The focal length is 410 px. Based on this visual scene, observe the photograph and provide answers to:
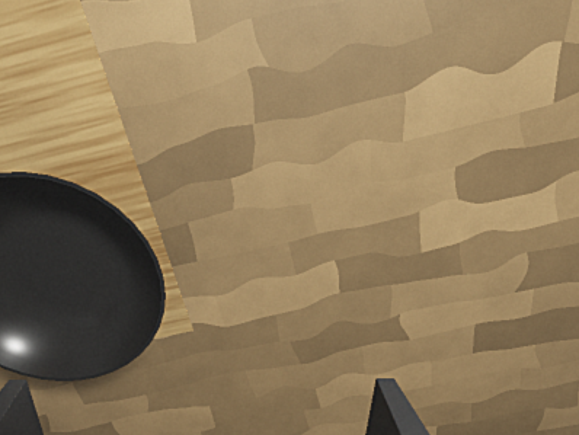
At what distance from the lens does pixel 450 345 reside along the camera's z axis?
1.245ft

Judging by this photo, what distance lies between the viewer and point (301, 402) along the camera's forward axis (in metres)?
0.382

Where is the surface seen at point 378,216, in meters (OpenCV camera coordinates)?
(0.065, 0.000, 0.321)

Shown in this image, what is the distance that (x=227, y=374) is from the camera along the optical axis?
0.357 meters

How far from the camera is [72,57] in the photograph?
24.7 cm

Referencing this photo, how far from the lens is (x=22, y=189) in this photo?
9.86 inches

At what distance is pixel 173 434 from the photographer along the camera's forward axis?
1.233 feet

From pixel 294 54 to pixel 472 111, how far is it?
0.126 meters

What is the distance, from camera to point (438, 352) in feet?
1.250

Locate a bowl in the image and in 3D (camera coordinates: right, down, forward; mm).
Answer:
[40,277], at (-194, 46, 290)

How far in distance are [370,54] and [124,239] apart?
0.204m

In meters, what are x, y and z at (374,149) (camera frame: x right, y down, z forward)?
(0.057, -0.046, 0.301)

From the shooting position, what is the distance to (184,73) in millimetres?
262
